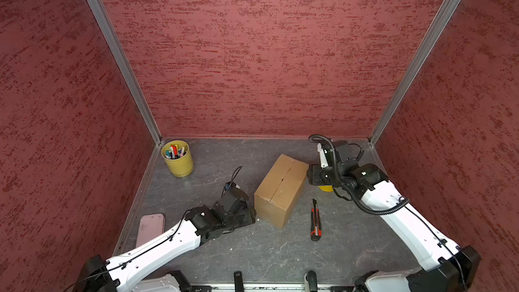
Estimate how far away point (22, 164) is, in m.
0.543
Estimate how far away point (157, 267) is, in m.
0.476
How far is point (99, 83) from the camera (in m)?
0.810
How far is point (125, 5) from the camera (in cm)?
77.8
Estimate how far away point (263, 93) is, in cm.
104.2
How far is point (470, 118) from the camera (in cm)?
70.9
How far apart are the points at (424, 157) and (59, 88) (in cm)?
127.3
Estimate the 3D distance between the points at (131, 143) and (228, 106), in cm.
47.6
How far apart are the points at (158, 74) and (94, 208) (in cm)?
58.8
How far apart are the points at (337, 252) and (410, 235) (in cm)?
45.7
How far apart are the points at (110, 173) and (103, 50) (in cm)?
45.5
